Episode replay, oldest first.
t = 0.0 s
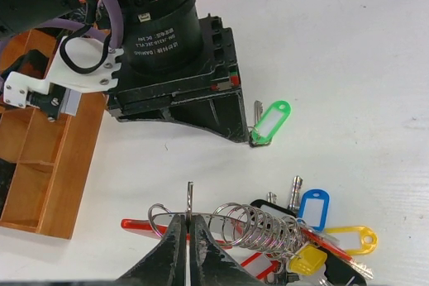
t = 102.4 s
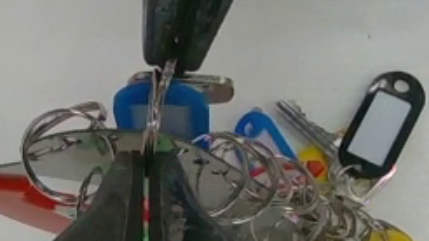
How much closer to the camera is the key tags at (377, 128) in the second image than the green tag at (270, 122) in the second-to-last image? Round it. 5 cm
